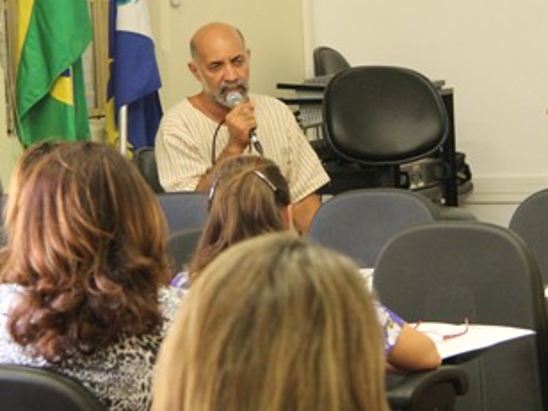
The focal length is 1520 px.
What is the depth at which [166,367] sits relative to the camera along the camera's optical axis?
1534mm

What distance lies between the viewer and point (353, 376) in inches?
59.3

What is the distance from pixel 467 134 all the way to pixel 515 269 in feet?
19.2

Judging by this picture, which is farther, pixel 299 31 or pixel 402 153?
pixel 299 31

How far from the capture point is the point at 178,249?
14.4 feet

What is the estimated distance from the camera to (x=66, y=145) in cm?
293

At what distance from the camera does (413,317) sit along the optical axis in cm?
412

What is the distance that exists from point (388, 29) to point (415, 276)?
597 centimetres

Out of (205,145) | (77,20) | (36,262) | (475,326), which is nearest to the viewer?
(36,262)

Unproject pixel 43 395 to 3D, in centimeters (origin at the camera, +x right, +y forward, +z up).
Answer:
(-38, 253, -32)

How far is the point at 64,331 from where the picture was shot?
2.79m

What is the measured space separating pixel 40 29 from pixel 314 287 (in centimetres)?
563

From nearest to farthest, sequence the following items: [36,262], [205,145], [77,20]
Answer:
[36,262] < [205,145] < [77,20]

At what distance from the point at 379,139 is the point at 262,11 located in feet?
7.12

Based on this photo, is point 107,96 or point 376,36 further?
point 376,36

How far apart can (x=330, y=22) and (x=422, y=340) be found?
6751 millimetres

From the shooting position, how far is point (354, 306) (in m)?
1.52

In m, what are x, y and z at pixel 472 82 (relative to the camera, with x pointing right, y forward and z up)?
(1.26, 9.67, 0.78)

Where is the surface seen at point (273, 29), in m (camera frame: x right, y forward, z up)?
(-0.01, 9.61, 1.11)

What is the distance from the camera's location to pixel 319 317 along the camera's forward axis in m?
1.49

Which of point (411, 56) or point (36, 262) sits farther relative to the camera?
point (411, 56)

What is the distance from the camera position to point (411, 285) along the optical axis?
4091mm

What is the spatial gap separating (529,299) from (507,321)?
9cm
